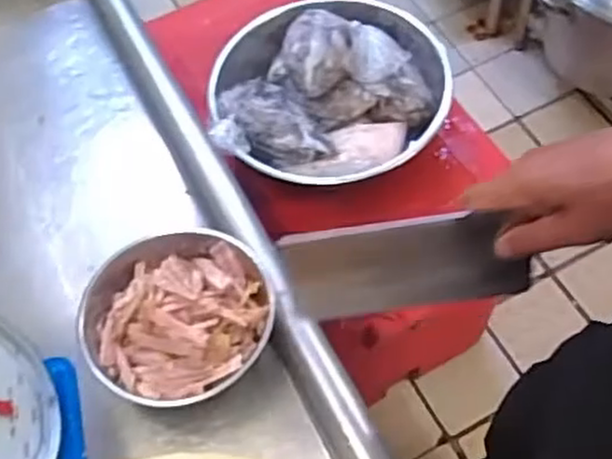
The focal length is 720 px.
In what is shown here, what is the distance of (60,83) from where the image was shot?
2.998 ft

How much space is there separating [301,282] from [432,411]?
1.03m

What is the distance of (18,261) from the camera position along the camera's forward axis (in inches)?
31.57

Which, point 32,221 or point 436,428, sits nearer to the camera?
point 32,221

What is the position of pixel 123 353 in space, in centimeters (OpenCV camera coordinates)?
(-16.3, 11.1, 65.3)

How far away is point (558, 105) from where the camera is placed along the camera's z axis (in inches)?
75.26

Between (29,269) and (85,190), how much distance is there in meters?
0.10

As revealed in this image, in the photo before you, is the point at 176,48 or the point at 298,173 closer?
the point at 298,173

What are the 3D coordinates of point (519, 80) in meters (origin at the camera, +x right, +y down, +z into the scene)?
(0.597, -0.417, 1.990)

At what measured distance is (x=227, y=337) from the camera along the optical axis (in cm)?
66.3

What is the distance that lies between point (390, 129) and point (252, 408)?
542mm

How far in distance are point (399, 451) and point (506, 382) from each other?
0.27 m

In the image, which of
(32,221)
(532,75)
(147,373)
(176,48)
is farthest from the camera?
(532,75)

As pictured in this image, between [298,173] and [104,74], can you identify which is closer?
[104,74]

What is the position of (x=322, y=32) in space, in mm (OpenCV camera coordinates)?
(24, -292, 1066)

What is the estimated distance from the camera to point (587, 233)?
19.20 inches

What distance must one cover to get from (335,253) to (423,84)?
0.62m

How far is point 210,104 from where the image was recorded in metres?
1.15

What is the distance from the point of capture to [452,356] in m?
1.50

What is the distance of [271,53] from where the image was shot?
1.20 meters

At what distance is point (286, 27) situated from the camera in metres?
1.17

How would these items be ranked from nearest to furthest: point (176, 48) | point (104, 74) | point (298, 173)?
point (104, 74), point (298, 173), point (176, 48)

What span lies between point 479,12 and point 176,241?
5.552 feet
